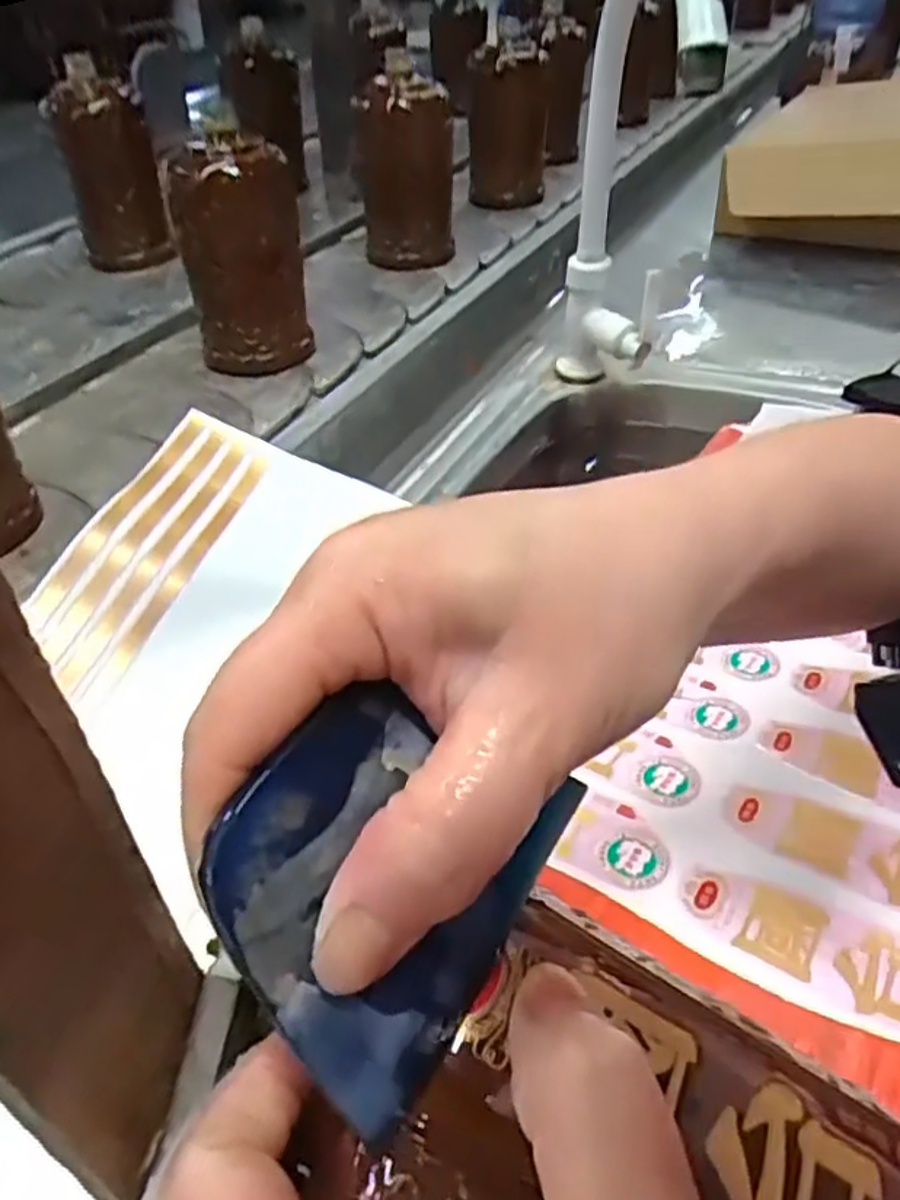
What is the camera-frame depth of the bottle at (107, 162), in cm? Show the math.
Edge pixels: (77, 52), (144, 269)
Physical span across the line of sight ≈ 21.5 cm
Apparent span = √((144 - 77)² + (269 - 52)²) = 227 px
Focal length ≈ 840 px
Depth = focal length × physical span / apparent span = 840 × 21.5 / 227 = 79.6 cm
